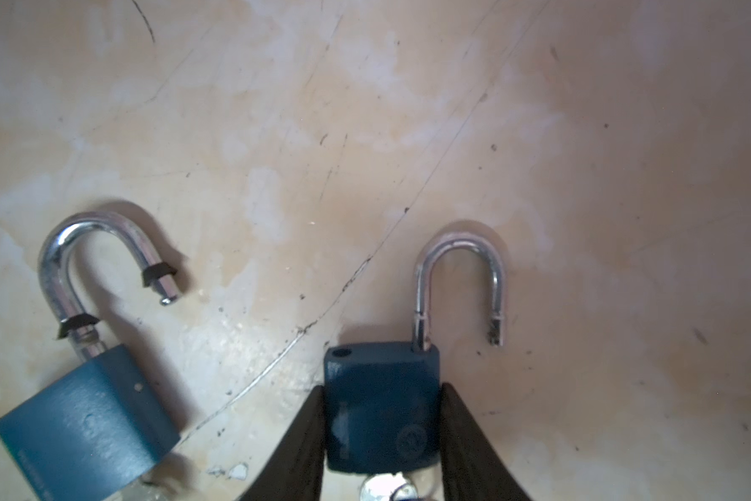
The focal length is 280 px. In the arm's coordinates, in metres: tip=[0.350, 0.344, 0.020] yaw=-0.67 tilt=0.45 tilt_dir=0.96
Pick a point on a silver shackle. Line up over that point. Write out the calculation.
Silver shackle: at (76, 328)
Going straight down, the gripper lands at: (375, 404)
Offset right in the picture ≈ -0.100 m
Offset up in the picture ≈ 0.024 m
Picture right, in the arm's axes = (cos(yaw), sin(yaw)) = (cos(-0.67), sin(-0.67)) = (0.784, -0.621)
Picture up, in the arm's axes = (-sin(yaw), cos(yaw)) = (0.621, 0.784)
Move = offset right × picture right + offset up × picture up = -0.100 × (0.784, -0.621) + 0.024 × (0.621, 0.784) = (-0.063, 0.081) m
Goal = tip + move = (0.350, 0.344) + (-0.063, 0.081) = (0.287, 0.425) m
Length of the move = √((-0.063)² + 0.081²) = 0.103 m
Lined up before moving (within 0.02 m)? 0.103 ≥ 0.02, so no
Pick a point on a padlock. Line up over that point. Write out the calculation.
Padlock: at (90, 433)
Going straight down, the gripper lands at: (375, 404)
Offset right in the picture ≈ -0.092 m
Offset up in the picture ≈ -0.006 m
Picture right, in the arm's axes = (cos(yaw), sin(yaw)) = (cos(-0.67), sin(-0.67)) = (0.784, -0.621)
Picture up, in the arm's axes = (-sin(yaw), cos(yaw)) = (0.621, 0.784)
Move = offset right × picture right + offset up × picture up = -0.092 × (0.784, -0.621) + (-0.006) × (0.621, 0.784) = (-0.076, 0.052) m
Goal = tip + move = (0.350, 0.344) + (-0.076, 0.052) = (0.274, 0.396) m
Length of the move = √((-0.076)² + 0.052²) = 0.092 m
Lined up before moving (within 0.02 m)? 0.092 ≥ 0.02, so no
